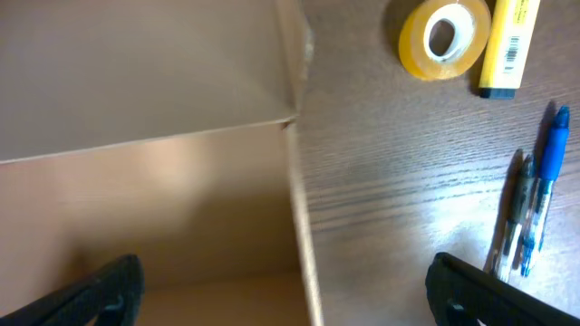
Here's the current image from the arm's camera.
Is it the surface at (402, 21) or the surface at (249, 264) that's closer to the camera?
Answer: The surface at (402, 21)
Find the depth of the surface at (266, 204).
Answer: 24.0 cm
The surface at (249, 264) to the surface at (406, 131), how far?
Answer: 16.9 cm
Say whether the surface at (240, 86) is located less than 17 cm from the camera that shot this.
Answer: No
